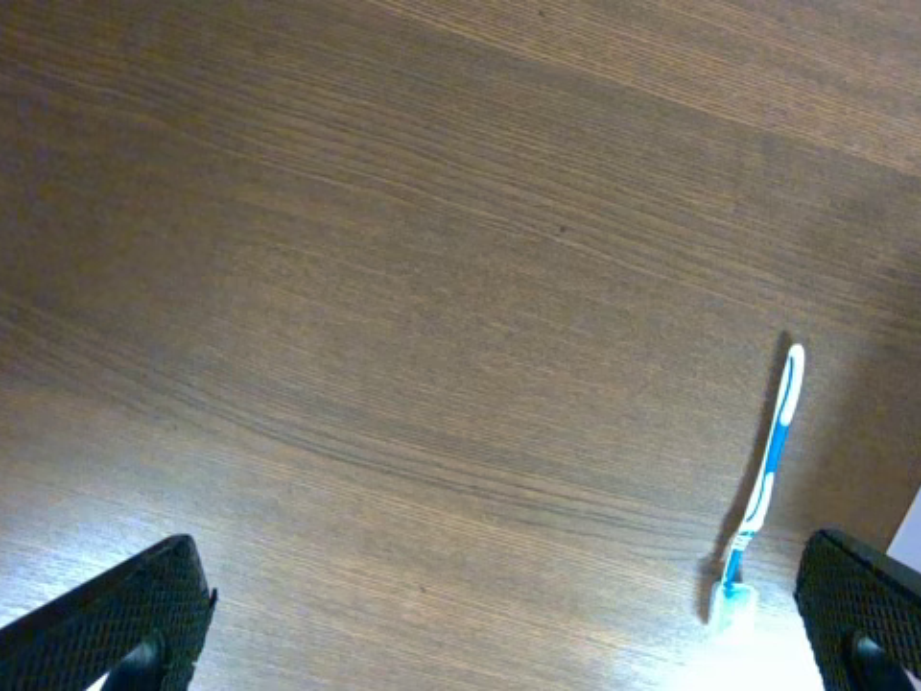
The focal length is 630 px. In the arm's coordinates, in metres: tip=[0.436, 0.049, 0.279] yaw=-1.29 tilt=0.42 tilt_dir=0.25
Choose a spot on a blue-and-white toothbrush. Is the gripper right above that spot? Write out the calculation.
Blue-and-white toothbrush: at (732, 617)
Where the gripper would land: (502, 384)
Gap right in the picture ≈ 0.146 m
Gap up in the picture ≈ -0.147 m
Picture right, in the arm's axes = (cos(yaw), sin(yaw)) = (cos(-1.29), sin(-1.29)) = (0.277, -0.961)
Picture up, in the arm's axes = (-sin(yaw), cos(yaw)) = (0.961, 0.277)
Move = gap right · picture right + gap up · picture up = 0.146 · (0.277, -0.961) + (-0.147) · (0.961, 0.277) = (-0.101, -0.181) m
New position = tip + move = (0.436, 0.049) + (-0.101, -0.181) = (0.335, -0.132) m
Length of the move = √((-0.101)² + (-0.181)²) = 0.207 m
Lined up (within 0.02 m)? 0.207 ≥ 0.02, so no
